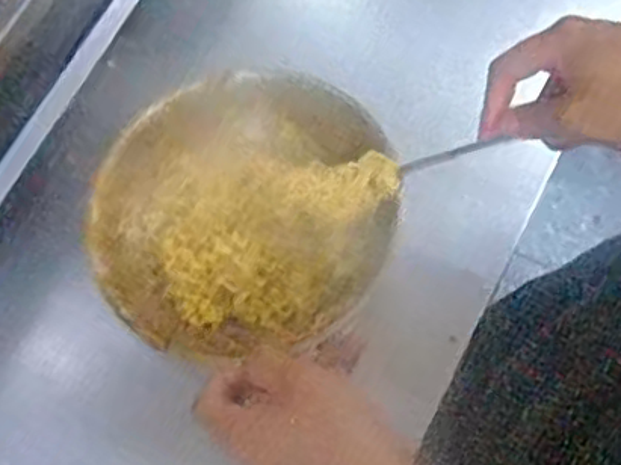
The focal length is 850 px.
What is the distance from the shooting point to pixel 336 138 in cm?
57.3

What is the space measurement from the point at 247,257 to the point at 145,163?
9.4 centimetres

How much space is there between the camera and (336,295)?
0.535m

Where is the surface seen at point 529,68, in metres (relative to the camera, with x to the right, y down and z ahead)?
(0.117, -0.088, 0.452)

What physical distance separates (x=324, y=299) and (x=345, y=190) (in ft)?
0.239

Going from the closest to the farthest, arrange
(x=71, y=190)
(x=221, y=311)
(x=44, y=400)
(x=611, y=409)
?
(x=611, y=409), (x=221, y=311), (x=44, y=400), (x=71, y=190)

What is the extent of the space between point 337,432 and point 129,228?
0.648 ft

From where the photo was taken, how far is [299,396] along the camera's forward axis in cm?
45.3

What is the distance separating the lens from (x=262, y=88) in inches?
22.77

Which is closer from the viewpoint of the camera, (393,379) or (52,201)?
(393,379)

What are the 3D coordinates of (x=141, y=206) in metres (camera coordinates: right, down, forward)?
(-0.111, -0.017, 0.556)

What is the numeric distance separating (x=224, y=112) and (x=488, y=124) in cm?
18.9

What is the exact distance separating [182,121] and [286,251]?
116 mm

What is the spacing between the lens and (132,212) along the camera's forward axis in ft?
1.812

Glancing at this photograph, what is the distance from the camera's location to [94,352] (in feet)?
2.323

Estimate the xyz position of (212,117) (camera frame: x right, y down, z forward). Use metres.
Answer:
(-0.067, -0.078, 0.575)

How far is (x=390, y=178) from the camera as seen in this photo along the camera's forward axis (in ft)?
1.666

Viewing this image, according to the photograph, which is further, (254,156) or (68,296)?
(68,296)

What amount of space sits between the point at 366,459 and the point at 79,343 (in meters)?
0.341

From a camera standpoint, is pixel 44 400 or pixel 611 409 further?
pixel 44 400

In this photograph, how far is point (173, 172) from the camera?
0.566 m

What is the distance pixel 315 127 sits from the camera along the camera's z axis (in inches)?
22.61

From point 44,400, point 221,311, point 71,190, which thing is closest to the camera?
point 221,311
